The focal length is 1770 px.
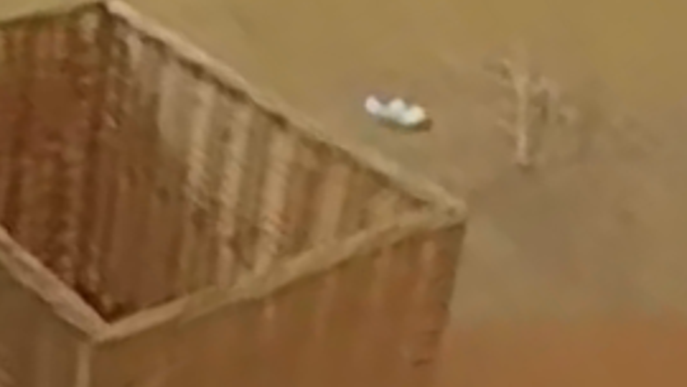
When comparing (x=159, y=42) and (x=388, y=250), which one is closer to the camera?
(x=388, y=250)

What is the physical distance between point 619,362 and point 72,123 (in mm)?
779

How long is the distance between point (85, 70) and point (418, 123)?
71.3 centimetres

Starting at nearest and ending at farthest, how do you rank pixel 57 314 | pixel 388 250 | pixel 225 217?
pixel 57 314, pixel 388 250, pixel 225 217

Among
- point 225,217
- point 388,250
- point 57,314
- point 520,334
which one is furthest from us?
point 520,334

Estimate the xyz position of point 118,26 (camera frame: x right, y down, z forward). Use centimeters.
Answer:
(-19.9, -14.7, 159.2)

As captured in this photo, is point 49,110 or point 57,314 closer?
point 57,314

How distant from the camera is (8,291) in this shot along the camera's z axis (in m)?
1.264

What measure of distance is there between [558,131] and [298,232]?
0.799m

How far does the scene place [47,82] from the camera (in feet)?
5.139

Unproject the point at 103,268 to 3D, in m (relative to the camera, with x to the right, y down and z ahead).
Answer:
(-0.226, 0.071, 1.678)

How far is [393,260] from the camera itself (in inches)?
53.10

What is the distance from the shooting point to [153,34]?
1606 millimetres

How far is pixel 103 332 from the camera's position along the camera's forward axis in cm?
117.5

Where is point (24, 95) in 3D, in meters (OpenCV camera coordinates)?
(-0.278, -0.085, 1.568)

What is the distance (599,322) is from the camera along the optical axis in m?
2.095

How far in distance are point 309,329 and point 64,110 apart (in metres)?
0.372

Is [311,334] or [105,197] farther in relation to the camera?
[105,197]

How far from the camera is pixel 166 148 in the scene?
5.181ft

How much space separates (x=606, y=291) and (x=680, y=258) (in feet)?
0.338

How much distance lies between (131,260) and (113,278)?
3.3cm

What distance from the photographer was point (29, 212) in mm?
1662

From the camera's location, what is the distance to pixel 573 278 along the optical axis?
6.903ft
